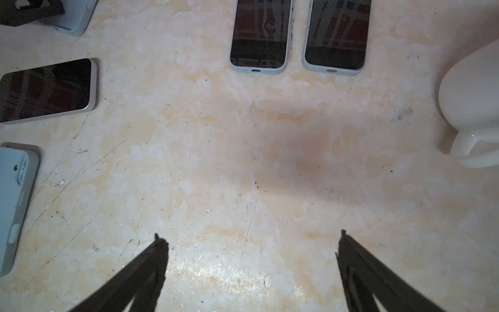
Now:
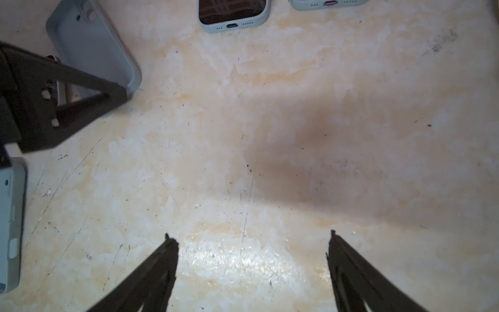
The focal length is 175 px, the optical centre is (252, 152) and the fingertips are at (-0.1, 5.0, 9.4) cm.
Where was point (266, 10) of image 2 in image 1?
[284, 65]
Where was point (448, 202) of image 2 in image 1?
[400, 229]
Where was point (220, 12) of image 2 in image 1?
[248, 58]
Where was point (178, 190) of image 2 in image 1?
[192, 195]
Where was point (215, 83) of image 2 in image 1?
[235, 112]
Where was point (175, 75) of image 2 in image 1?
[202, 99]
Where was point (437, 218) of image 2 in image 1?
[392, 239]
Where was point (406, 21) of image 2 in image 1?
[381, 95]
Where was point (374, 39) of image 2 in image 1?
[359, 103]
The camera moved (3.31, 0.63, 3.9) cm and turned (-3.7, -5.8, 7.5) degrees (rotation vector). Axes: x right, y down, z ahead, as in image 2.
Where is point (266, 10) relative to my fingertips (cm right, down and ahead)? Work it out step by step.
Match in image 1: (284, 65)
Lens distortion: small
Without the rotation = (284, 65) rotated by (3.7, 5.8, -7.5) degrees = (291, 43)
Parallax in y = 43 - 10 = 33 px
Pixels from centre = 43 - 152 = -109 px
Depth = (focal length * move down - pixels from centre * move ahead) / parallax = (175 * 0.63 - (-109) * 3.9) / 33 = (110.25 - (-425.1)) / 33 = 535.35 / 33 = 16.2 cm
Right of the camera ~ 1.2 cm
Down from the camera ~ -12.3 cm
Offset = (right, down, depth) - fingertips = (1.2, -12.3, 16.2) - (-0.1, 5.0, 9.4) = (1.3, -17.3, 6.8) cm
Between the fingers? no
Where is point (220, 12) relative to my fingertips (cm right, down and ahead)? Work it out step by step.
Match in image 1: (248, 58)
Lens distortion: small
Without the rotation = (248, 58) rotated by (3.7, 5.8, -7.5) degrees = (252, 43)
Parallax in x = 252 - 220 = 32 px
Pixels from centre = 252 - 252 = 0 px
Depth = (focal length * move right - pixels from centre * move ahead) / parallax = (175 * 3.31 - 0 * 3.9) / 32 = (579.25 - 0) / 32 = 579.25 / 32 = 18.1 cm
Right of the camera ~ -3.3 cm
Down from the camera ~ -13.6 cm
Offset = (right, down, depth) - fingertips = (-3.3, -13.6, 18.1) - (-0.1, 5.0, 9.4) = (-3.2, -18.6, 8.7) cm
Between the fingers? no
